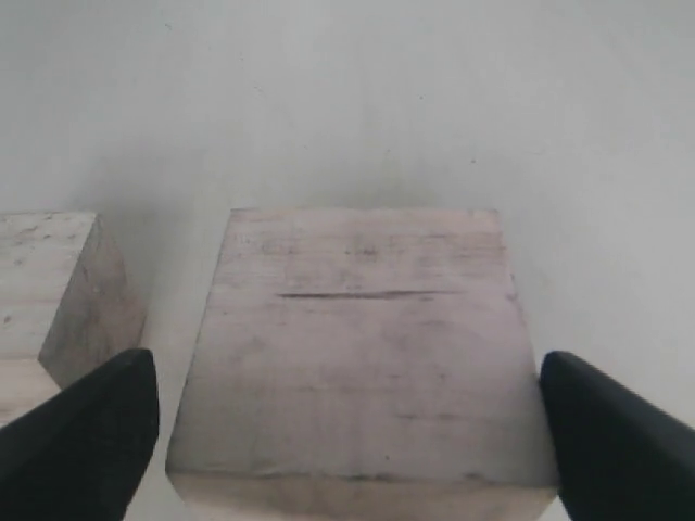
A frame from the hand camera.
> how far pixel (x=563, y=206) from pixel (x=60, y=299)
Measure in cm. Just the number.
22.7
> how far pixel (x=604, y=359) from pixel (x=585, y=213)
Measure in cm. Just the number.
8.4
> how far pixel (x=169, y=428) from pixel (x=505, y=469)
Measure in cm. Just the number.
13.5
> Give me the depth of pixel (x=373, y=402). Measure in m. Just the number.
0.114
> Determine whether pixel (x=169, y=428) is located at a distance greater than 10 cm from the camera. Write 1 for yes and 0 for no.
1
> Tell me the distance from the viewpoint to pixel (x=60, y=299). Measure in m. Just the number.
0.161
